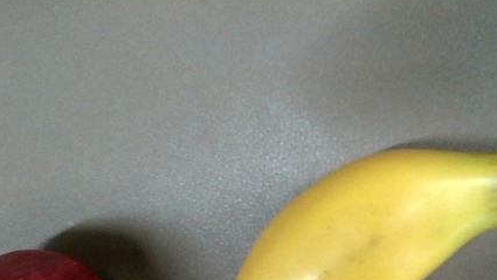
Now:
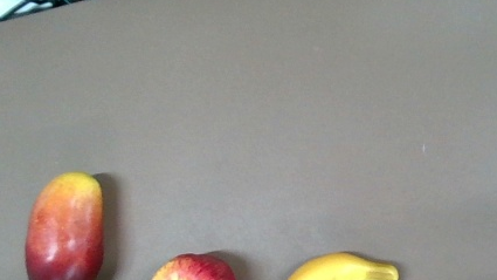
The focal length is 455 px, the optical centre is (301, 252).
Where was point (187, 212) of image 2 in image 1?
out of view
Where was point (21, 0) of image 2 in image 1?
out of view
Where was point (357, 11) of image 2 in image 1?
out of view
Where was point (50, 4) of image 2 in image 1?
out of view
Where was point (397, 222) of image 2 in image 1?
out of view
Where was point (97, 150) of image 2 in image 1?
out of view
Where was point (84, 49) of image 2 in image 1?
out of view
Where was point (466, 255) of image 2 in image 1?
out of view
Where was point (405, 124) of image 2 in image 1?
out of view
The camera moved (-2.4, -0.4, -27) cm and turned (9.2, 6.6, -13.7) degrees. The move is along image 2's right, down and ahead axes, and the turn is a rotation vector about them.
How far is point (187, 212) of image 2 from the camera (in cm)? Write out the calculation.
Same point in image 1: out of view, so can't triangulate
Depth by eye ≈ 42.7 cm
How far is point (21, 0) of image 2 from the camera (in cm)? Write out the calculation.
Same point in image 1: out of view, so can't triangulate
Depth by eye ≈ 44.4 cm
